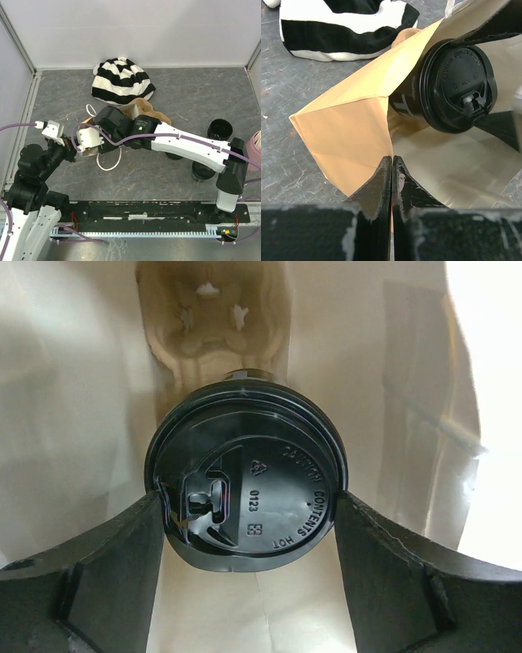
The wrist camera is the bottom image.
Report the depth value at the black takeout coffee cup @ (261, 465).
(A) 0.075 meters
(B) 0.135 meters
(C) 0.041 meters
B
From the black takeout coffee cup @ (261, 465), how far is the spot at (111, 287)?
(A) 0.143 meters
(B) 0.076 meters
A
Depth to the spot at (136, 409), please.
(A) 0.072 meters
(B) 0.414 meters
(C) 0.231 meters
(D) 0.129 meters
C
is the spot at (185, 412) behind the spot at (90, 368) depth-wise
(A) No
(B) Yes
A
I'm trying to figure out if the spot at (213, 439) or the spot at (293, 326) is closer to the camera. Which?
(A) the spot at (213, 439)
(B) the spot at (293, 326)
A
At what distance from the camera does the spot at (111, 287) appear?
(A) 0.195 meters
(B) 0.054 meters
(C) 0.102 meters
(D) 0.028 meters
A
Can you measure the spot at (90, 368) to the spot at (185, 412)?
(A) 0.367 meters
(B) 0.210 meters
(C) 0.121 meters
C
